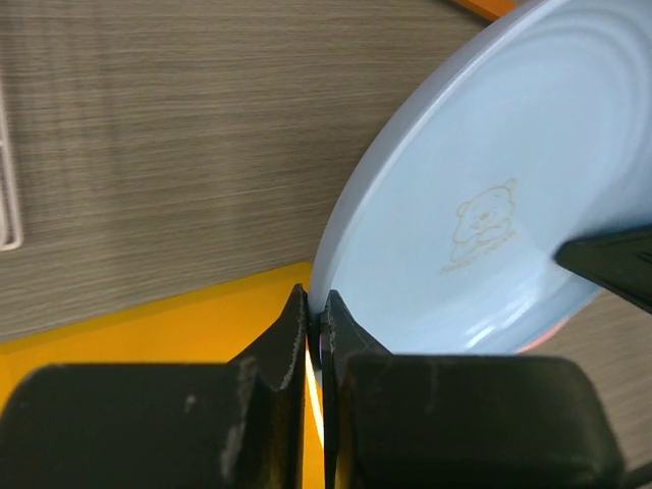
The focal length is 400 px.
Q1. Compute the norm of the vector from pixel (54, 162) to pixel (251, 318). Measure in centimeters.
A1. I'd say 16.9cm.

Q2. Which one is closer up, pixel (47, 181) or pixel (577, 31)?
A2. Pixel (577, 31) is nearer.

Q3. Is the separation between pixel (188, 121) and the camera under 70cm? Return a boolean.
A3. true

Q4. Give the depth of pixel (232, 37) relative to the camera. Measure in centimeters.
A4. Depth: 29.8cm.

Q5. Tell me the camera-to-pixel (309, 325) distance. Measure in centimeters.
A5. Pixel (309, 325) sits about 10.3cm away.

